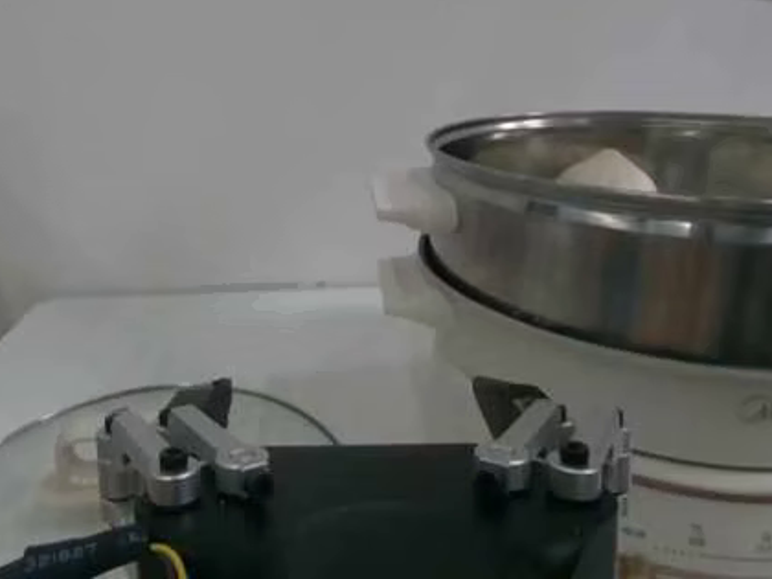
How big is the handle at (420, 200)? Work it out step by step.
True size ≈ 4.6 cm
Edges: (374, 200), (453, 200)
Apparent size = 453 - 374 = 79 px
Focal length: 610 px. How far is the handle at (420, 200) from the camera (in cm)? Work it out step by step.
Depth = focal length × true size / apparent size = 610 × 4.6 / 79 = 35.5 cm
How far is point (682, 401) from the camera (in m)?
0.271
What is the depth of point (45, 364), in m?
0.564
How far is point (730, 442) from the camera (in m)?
0.273
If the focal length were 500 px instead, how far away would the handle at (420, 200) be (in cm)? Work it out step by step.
Depth = focal length × true size / apparent size = 500 × 4.6 / 79 = 29.1 cm
